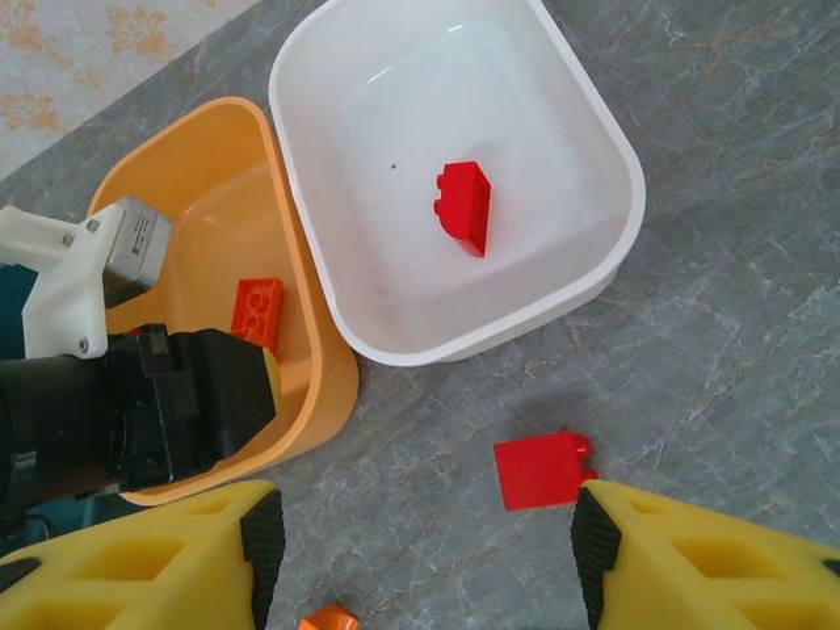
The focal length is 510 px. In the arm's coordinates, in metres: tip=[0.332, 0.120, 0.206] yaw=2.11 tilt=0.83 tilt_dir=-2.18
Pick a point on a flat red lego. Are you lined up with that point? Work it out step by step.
Flat red lego: at (542, 470)
Spot straight below the gripper: (570, 475)
Offset right in the picture ≈ -0.013 m
Offset up in the picture ≈ 0.002 m
Picture right, in the arm's axes = (cos(yaw), sin(yaw)) = (cos(2.11), sin(2.11)) = (-0.513, 0.858)
Picture up, in the arm's axes = (-sin(yaw), cos(yaw)) = (-0.858, -0.513)
Move = offset right * picture right + offset up * picture up = -0.013 * (-0.513, 0.858) + 0.002 * (-0.858, -0.513) = (0.005, -0.012) m
Target = tip + move = (0.332, 0.120) + (0.005, -0.012) = (0.337, 0.108) m
Distance to move = sqrt(0.005^2 + (-0.012)^2) = 0.013 m
Lined up (within 0.02 m)? 0.013 < 0.02, so yes
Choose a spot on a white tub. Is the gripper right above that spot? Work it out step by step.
White tub: at (597, 269)
Spot straight below the gripper: (570, 475)
Offset right in the picture ≈ 0.023 m
Offset up in the picture ≈ 0.085 m
Picture right, in the arm's axes = (cos(yaw), sin(yaw)) = (cos(2.11), sin(2.11)) = (-0.513, 0.858)
Picture up, in the arm's axes = (-sin(yaw), cos(yaw)) = (-0.858, -0.513)
Move = offset right * picture right + offset up * picture up = 0.023 * (-0.513, 0.858) + 0.085 * (-0.858, -0.513) = (-0.085, -0.024) m
Target = tip + move = (0.332, 0.120) + (-0.085, -0.024) = (0.247, 0.096) m
Distance to move = sqrt((-0.085)^2 + (-0.024)^2) = 0.088 m
Lined up (within 0.02 m)? 0.088 >= 0.02, so no
